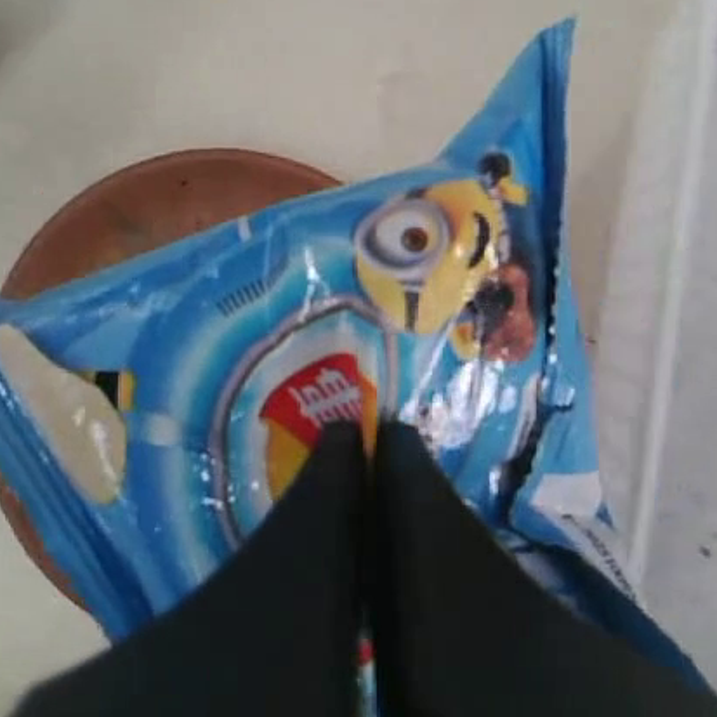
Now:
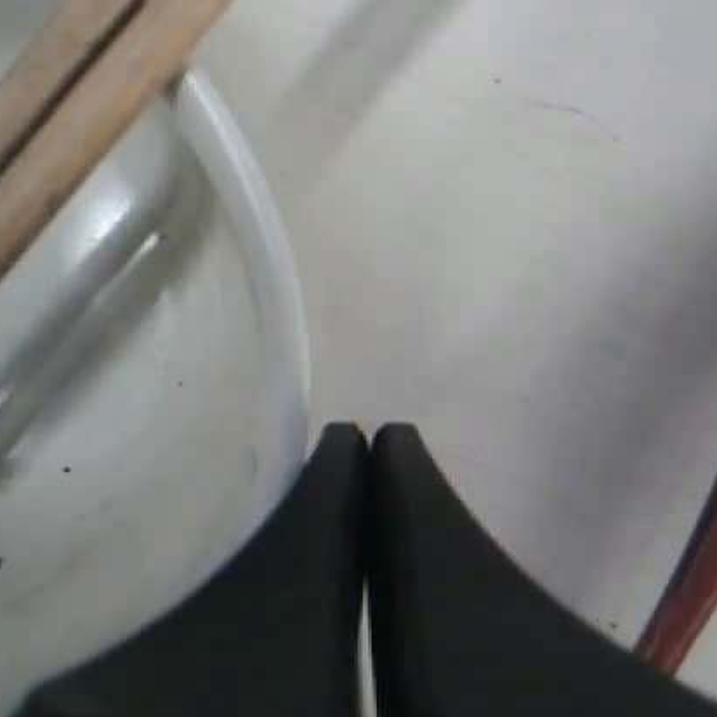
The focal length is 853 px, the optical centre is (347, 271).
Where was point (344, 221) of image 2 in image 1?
out of view
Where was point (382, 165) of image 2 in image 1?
out of view
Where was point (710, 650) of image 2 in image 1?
out of view
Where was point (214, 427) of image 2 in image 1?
out of view
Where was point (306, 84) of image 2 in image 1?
out of view
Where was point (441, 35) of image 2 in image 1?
out of view
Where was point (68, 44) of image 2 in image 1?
out of view
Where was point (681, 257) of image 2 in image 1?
out of view
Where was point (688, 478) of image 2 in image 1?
out of view
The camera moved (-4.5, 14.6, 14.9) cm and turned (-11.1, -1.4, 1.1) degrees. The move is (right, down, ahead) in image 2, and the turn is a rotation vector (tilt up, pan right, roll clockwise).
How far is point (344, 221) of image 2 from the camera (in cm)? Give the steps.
Same point in image 1: out of view, so can't triangulate
Estimated depth ≈ 15.4 cm
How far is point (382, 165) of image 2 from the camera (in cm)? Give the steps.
Same point in image 1: out of view, so can't triangulate
Estimated depth ≈ 15.1 cm
